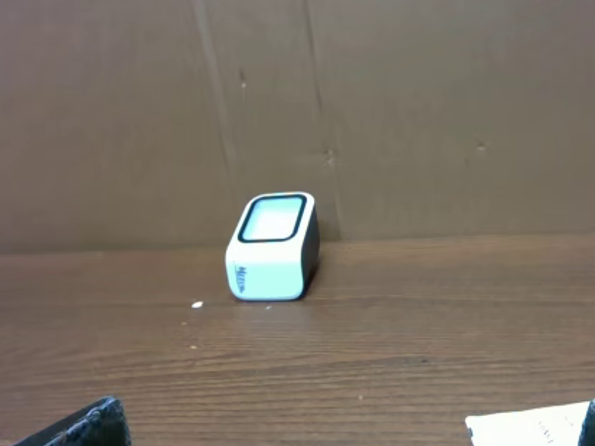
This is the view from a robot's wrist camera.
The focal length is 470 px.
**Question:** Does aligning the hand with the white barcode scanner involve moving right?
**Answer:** No

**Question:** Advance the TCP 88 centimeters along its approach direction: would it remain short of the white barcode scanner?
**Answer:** No

